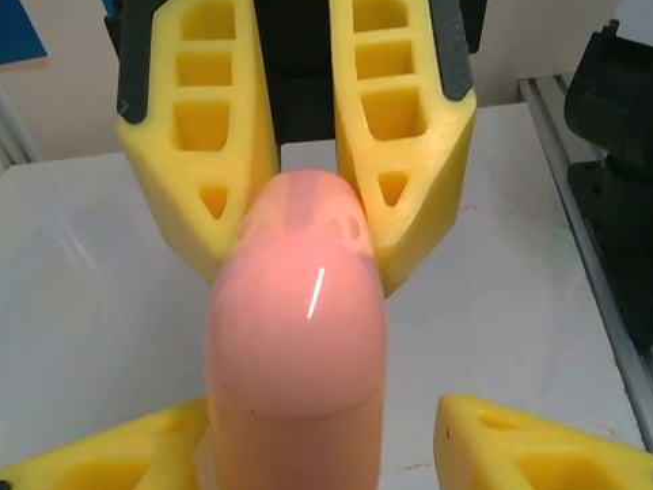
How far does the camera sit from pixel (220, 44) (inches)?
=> 4.0 inches
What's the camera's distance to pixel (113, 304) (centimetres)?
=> 46.3 centimetres
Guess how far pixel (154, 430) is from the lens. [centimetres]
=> 7.4 centimetres
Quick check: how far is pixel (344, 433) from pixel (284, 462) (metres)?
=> 0.008 metres
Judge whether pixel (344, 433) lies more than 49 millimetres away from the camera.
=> yes
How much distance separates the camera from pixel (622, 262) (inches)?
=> 14.5 inches
